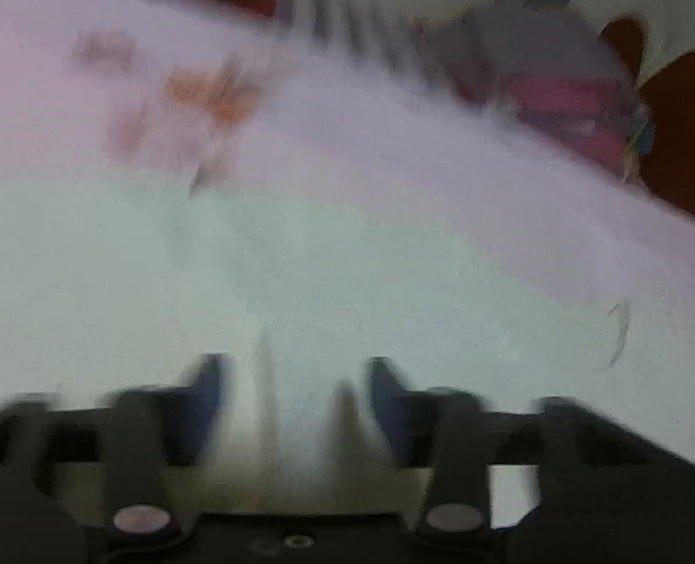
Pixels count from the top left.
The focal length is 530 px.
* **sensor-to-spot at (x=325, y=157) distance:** 302 mm
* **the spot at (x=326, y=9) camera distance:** 1423 mm
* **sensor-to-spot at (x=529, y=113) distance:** 1290 mm
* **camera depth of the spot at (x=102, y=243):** 192 mm
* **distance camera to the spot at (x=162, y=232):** 211 mm
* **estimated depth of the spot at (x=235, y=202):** 242 mm
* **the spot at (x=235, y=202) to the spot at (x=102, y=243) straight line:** 71 mm
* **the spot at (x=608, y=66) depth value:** 1357 mm
